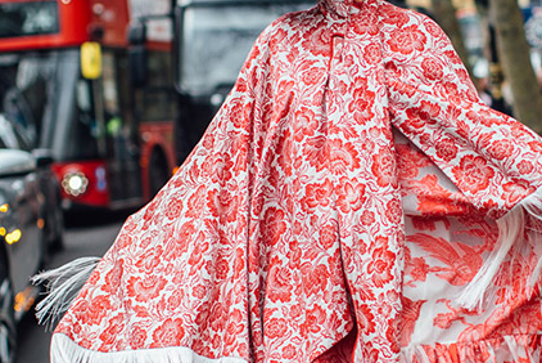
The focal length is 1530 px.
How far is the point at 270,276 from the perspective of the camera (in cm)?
387

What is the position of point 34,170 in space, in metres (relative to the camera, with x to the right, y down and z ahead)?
(-1.36, -0.06, 8.97)

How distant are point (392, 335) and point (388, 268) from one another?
16 cm

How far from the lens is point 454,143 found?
383 cm

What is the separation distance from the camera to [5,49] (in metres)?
19.9

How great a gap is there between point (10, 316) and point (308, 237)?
533 cm

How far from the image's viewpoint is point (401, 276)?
3.72 metres

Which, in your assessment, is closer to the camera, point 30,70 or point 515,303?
point 515,303

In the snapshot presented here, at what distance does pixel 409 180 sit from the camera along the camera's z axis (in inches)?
151

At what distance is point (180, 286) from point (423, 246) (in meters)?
0.62

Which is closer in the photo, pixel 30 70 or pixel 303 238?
pixel 303 238

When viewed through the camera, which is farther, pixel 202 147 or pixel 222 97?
pixel 222 97

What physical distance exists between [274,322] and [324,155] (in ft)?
1.42

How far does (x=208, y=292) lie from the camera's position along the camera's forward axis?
3.89 meters

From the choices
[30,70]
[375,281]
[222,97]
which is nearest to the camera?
[375,281]

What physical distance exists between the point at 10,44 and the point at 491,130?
1666cm

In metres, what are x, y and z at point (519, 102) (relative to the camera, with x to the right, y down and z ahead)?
(2.46, -0.79, 15.07)

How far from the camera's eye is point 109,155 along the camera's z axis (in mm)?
20553

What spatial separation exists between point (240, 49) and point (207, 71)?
1.36ft

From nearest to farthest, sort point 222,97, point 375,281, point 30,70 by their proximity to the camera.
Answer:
point 375,281, point 222,97, point 30,70

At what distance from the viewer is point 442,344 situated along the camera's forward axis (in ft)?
12.2

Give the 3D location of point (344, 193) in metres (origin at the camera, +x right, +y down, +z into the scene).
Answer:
(0.18, 0.03, 3.75)

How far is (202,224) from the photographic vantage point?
3920 millimetres
